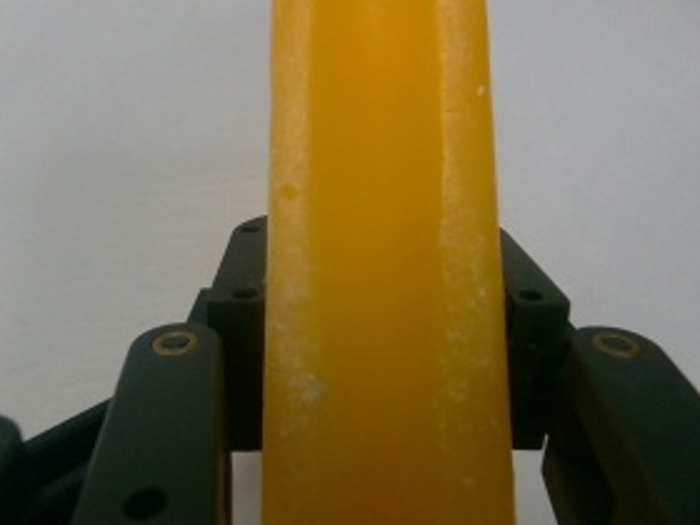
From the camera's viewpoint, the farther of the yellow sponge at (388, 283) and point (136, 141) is point (136, 141).
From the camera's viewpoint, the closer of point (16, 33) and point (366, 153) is point (366, 153).
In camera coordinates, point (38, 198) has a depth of 13.7 centimetres.
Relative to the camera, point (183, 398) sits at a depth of 6.5 centimetres.
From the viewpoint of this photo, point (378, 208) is 7.6 centimetres away.
